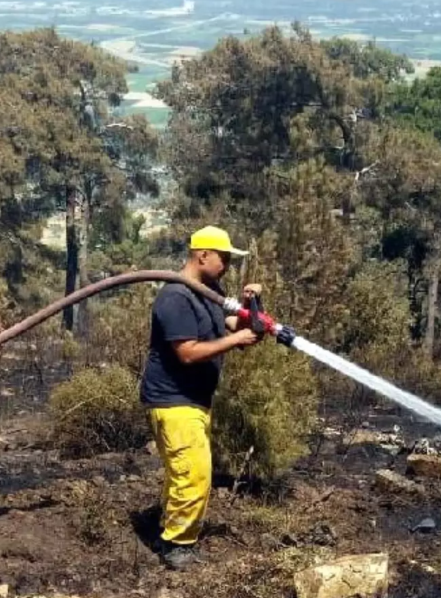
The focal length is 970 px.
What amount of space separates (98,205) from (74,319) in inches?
147

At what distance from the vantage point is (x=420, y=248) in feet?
69.8

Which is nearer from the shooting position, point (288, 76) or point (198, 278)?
point (198, 278)

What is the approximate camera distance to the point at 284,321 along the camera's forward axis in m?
7.84

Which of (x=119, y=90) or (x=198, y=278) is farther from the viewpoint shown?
(x=119, y=90)

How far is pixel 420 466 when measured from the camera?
7.19 metres

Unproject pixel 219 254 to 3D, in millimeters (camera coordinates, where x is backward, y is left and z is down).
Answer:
(-5171, 7, -234)

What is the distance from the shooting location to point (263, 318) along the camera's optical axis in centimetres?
500

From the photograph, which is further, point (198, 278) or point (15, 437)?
point (15, 437)

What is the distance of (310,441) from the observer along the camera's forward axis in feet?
25.9

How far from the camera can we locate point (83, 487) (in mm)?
6302

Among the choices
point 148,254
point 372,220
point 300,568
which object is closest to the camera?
point 300,568

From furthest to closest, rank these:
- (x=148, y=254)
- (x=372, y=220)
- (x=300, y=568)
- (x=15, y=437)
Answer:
(x=148, y=254)
(x=372, y=220)
(x=15, y=437)
(x=300, y=568)

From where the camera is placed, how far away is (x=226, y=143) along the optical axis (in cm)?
2272

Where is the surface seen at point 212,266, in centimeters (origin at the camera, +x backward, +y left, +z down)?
(-518, 5, -17)

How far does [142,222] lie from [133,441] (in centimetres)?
2247

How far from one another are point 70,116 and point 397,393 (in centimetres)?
1957

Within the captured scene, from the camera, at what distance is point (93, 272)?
2561 centimetres

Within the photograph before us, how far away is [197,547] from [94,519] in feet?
2.08

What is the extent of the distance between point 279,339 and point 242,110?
18095mm

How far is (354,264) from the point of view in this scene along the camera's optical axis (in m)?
16.6

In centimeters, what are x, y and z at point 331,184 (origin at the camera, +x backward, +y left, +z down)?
(-1223, -136, -142)

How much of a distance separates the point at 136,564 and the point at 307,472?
2.26 metres
